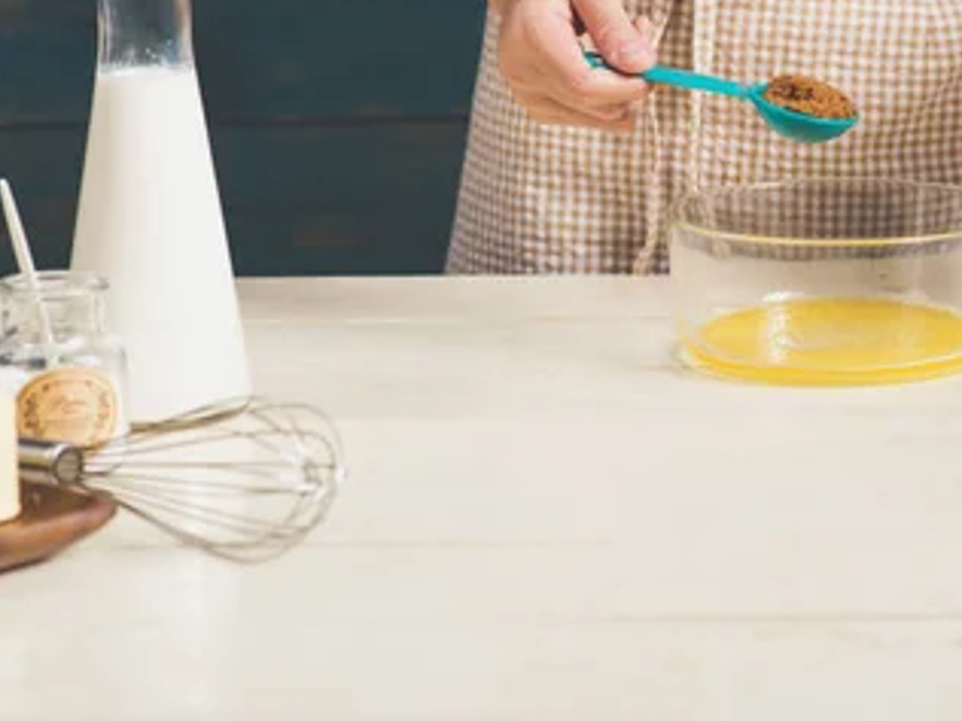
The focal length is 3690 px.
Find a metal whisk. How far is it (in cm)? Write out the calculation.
Position in the image: (211, 476)
Opposite edges: (19, 466), (339, 479)
Apparent size = sqrt((339 - 19)^2 + (479 - 466)^2) = 320 px
True size ≈ 12.3 cm
Depth = focal length * true size / apparent size = 3690 * 12.3 / 320 = 141.8 cm
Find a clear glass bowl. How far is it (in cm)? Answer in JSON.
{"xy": [838, 281], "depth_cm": 157.0}
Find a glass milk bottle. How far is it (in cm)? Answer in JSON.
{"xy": [159, 193], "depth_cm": 149.0}
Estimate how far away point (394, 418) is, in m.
1.505
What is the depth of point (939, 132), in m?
1.844
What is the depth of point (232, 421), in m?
1.497
